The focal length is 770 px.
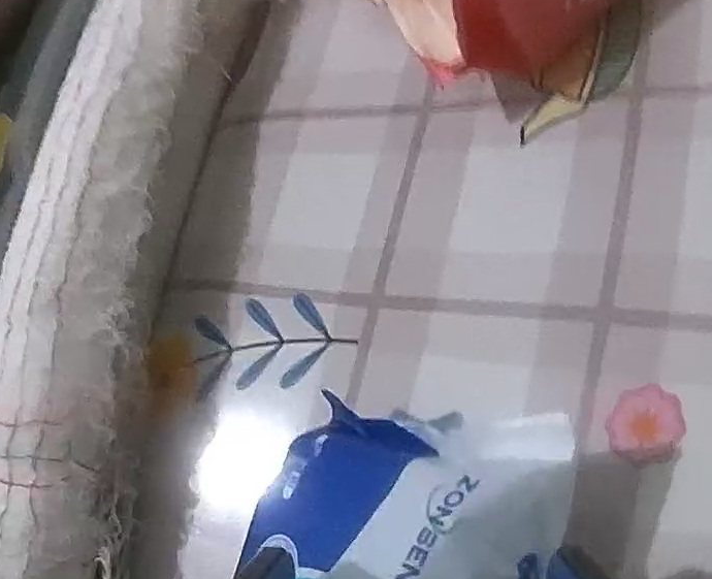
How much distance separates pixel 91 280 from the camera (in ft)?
0.833

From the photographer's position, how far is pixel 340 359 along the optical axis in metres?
0.227

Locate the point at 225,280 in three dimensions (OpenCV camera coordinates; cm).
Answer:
(-4.5, -0.4, 26.7)

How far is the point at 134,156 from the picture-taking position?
0.888 ft

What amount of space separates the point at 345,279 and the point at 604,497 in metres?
0.105

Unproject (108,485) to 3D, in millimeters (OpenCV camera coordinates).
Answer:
(-85, 64, 247)

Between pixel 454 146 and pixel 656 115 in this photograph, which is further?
pixel 454 146

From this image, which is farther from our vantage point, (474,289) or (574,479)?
(474,289)

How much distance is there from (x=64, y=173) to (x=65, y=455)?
0.098 metres

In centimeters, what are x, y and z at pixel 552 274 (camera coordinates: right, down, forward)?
(5.1, -0.5, 19.7)

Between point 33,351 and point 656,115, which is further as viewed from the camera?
point 33,351

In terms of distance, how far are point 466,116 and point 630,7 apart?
0.061 meters

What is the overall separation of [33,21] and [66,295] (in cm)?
32.1

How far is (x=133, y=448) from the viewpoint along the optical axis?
0.852 feet

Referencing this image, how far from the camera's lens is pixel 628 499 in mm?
164

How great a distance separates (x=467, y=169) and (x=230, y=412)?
0.106 metres

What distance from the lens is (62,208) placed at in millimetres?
255

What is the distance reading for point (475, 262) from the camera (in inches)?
8.35

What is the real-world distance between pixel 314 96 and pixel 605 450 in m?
0.165

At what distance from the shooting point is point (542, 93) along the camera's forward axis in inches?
8.62

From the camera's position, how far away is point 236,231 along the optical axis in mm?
272
